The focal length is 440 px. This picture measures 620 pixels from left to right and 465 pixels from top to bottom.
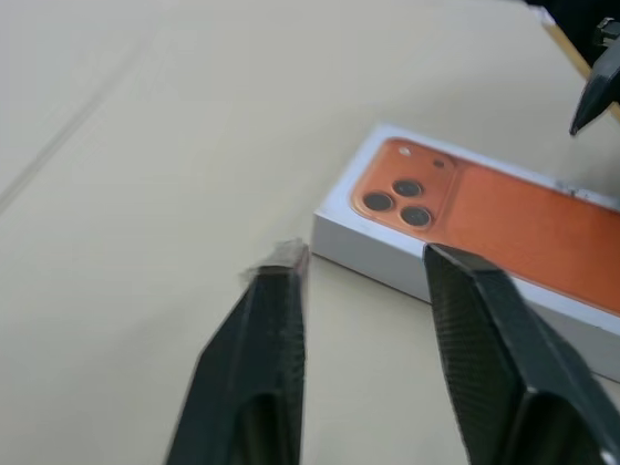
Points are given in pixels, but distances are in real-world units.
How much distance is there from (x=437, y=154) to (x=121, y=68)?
0.759 feet

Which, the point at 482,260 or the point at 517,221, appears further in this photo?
the point at 517,221

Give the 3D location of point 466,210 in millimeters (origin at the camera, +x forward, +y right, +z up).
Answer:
(194, 70, 10)

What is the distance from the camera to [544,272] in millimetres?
173

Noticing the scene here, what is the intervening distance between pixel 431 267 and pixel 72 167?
216 mm

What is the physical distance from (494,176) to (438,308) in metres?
0.144

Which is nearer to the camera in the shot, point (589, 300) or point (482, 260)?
point (482, 260)

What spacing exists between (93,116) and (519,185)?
24.9 centimetres

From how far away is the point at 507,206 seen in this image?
0.199 m

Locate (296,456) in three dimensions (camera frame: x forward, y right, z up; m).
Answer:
(0.072, -0.002, -0.037)

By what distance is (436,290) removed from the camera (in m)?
0.093

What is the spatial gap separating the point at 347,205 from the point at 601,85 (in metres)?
0.140

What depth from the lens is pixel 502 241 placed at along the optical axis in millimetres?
183

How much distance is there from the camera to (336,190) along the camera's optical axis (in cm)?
19.5

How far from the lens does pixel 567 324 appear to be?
0.530 feet

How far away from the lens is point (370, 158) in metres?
0.212

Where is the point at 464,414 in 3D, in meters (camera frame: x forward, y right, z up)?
(0.076, 0.027, -0.032)

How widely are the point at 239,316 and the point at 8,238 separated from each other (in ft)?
0.602

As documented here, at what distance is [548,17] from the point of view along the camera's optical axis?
495 mm

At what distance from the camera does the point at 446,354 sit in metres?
0.085
